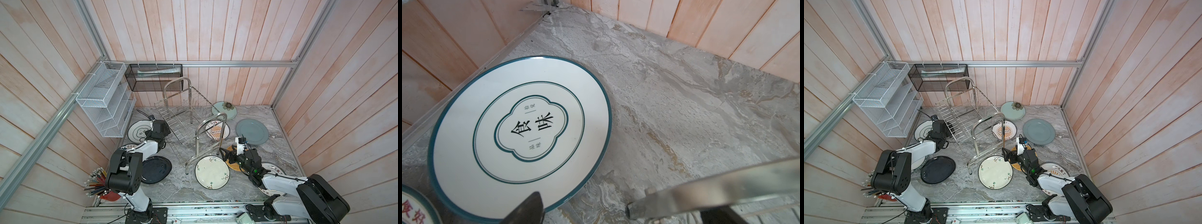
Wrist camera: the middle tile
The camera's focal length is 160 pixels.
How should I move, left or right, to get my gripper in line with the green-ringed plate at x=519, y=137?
Left

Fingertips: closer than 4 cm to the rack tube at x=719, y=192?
No

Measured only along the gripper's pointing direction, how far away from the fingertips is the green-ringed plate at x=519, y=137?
About 10.5 cm

